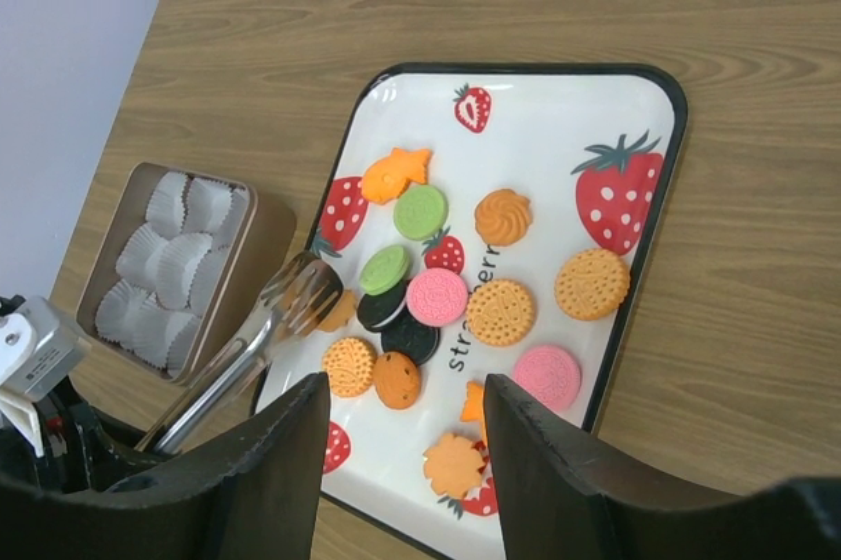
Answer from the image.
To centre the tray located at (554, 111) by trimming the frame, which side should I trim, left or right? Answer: left
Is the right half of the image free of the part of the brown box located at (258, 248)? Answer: yes
